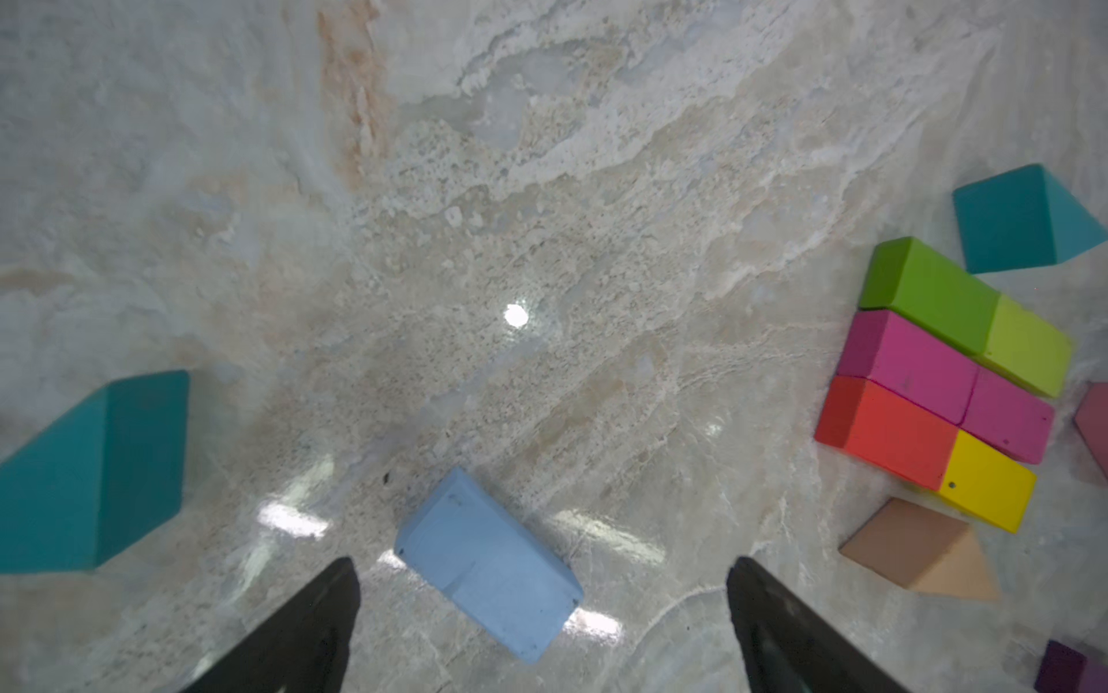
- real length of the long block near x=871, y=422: 0.063 metres
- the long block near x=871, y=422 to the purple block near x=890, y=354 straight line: 0.028 metres
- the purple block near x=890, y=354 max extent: 0.063 metres
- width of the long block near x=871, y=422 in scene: 0.030 metres
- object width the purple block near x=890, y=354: 0.029 metres
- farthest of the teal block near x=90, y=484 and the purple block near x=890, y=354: the purple block
